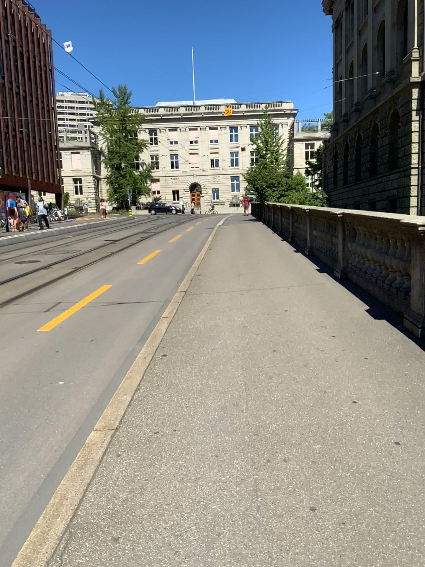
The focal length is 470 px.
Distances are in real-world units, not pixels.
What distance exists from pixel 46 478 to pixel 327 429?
1.60 metres

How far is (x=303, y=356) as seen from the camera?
3.94 metres

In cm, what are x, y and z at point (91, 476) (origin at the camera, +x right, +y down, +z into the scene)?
(-64, 102, 247)

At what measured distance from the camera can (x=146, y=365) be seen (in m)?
4.07

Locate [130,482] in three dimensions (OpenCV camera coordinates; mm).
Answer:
(-416, 1009, 2373)

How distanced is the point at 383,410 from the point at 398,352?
1.12 metres

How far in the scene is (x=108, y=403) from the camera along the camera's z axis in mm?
3348

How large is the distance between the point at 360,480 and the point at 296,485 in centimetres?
31

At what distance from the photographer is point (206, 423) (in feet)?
9.69

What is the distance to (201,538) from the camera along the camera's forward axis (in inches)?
77.4

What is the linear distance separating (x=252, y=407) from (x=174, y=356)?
4.05 ft

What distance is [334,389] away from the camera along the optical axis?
3301mm

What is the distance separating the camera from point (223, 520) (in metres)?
2.06

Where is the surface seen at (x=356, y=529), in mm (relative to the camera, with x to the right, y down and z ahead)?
(592, 1024, 1955)

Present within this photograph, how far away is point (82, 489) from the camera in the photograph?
7.75 ft

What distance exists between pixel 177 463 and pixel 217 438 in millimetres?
320

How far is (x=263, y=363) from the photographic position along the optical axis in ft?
12.7
